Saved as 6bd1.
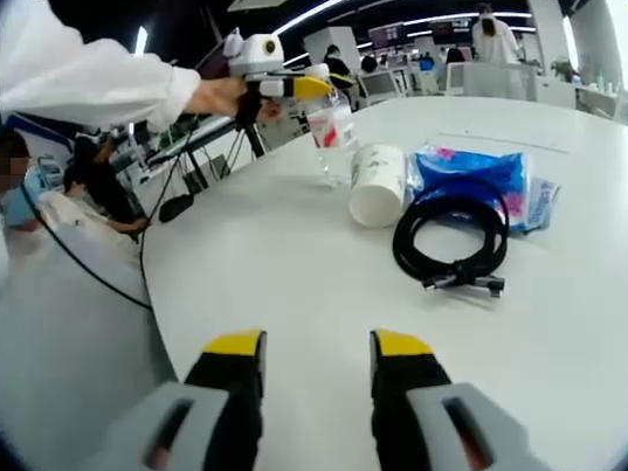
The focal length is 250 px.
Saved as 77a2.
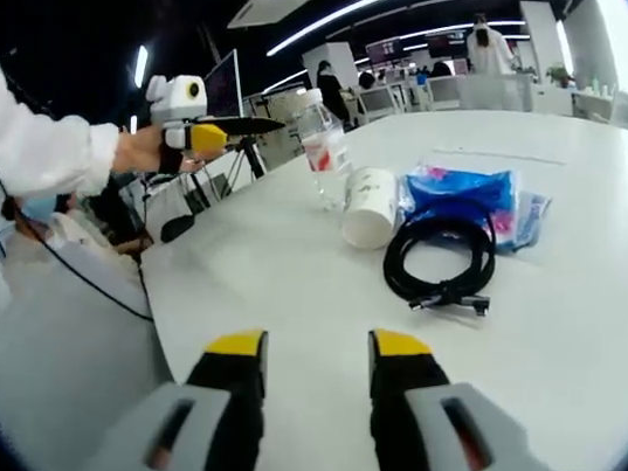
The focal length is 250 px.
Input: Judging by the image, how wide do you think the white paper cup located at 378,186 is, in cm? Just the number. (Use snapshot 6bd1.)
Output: 5.5
